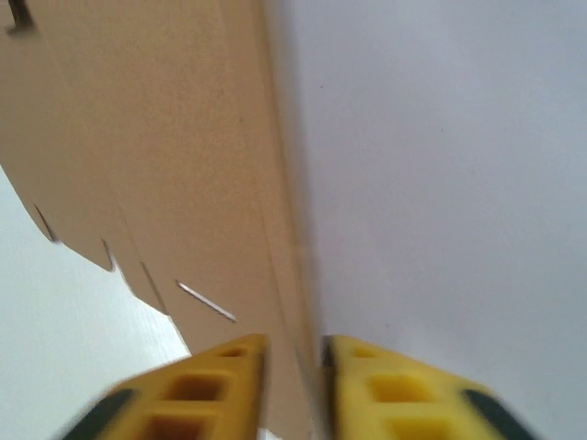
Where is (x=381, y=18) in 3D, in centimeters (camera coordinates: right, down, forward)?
(6.7, -15.9, 28.0)

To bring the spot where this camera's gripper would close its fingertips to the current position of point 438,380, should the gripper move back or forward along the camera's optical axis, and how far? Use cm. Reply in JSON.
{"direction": "back", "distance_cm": 2.6}

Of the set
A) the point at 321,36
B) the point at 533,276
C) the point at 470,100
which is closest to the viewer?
the point at 533,276

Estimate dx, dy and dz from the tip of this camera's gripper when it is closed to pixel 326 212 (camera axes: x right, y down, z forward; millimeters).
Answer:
(20, -41, 156)

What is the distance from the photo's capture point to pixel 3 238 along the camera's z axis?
29.2 centimetres

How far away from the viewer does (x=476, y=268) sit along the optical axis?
222 mm

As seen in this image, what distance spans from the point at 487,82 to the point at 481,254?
0.403 feet

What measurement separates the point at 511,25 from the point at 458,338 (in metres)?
0.226

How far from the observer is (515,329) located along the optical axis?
209 millimetres

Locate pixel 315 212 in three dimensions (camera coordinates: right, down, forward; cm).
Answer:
(1.4, -0.5, 25.1)

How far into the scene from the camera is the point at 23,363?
0.870ft

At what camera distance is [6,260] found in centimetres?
28.9

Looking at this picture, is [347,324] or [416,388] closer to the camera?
[416,388]

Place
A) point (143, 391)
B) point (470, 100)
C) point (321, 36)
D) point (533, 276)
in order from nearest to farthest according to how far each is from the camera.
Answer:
point (143, 391) → point (533, 276) → point (470, 100) → point (321, 36)

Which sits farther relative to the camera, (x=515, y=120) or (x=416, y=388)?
(x=515, y=120)

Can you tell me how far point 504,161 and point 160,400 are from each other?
0.809 feet

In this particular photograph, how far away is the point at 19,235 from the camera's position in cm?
29.3

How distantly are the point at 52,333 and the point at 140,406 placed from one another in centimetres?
26.7

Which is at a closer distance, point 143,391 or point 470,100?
point 143,391

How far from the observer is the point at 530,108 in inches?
9.45

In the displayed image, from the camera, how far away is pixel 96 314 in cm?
26.3

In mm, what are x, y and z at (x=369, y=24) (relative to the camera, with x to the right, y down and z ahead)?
(58, -155, 281)

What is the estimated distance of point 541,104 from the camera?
0.239 m

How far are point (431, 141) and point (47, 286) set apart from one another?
12.16 inches

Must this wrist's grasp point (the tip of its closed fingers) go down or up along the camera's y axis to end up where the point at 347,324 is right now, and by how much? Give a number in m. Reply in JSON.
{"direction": "down", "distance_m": 0.032}

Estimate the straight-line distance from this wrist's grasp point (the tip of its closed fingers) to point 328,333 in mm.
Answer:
142

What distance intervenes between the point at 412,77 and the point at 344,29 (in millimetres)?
70
